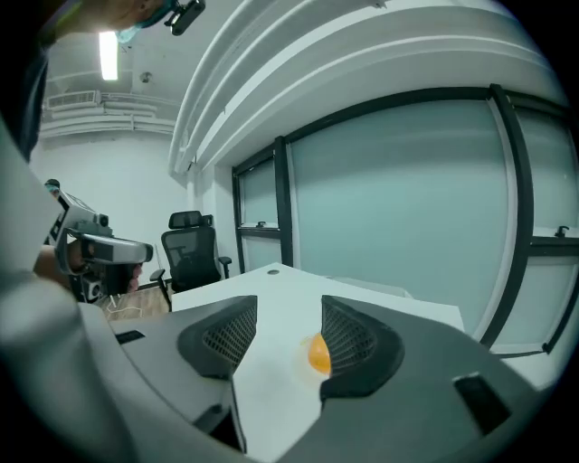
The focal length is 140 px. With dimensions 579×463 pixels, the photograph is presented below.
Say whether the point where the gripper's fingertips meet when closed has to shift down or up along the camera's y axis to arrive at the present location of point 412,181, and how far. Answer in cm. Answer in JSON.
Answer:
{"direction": "up", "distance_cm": 33.8}

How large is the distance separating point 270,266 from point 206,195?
1752 millimetres

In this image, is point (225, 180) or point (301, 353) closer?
point (301, 353)

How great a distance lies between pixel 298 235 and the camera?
4.164ft

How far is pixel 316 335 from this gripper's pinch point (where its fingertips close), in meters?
0.247

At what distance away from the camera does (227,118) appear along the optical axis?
1014mm

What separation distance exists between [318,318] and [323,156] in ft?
3.513

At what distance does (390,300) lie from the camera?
39.7 centimetres

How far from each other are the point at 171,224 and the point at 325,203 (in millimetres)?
1454

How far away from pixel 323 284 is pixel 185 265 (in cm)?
127.3

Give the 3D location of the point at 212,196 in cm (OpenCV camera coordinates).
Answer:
(-106.5, -44.7, 172.1)

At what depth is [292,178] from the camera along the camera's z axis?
1219 millimetres

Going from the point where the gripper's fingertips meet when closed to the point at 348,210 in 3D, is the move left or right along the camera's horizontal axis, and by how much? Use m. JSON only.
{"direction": "right", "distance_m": 0.435}

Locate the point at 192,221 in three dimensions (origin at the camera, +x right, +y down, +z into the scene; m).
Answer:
(-1.009, -0.082, 1.249)

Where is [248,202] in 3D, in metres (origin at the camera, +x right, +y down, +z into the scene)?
(-0.546, -0.359, 1.764)

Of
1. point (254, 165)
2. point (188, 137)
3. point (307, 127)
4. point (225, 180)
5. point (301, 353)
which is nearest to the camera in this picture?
point (301, 353)

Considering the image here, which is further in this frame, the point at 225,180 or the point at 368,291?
the point at 225,180

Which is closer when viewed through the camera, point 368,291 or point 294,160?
point 368,291

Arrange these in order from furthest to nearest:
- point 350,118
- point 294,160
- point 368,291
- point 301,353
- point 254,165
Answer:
point 254,165 > point 294,160 > point 350,118 > point 368,291 > point 301,353

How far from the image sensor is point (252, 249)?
5.967 feet

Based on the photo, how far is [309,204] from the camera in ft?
3.761

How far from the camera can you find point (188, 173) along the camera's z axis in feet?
6.347

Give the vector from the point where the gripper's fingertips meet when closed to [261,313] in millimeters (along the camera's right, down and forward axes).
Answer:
(-85, 231, 307)

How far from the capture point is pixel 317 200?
109.1 cm

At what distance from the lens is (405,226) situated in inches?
27.14

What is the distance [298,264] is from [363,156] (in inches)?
41.59

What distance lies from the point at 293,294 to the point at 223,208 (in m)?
1.618
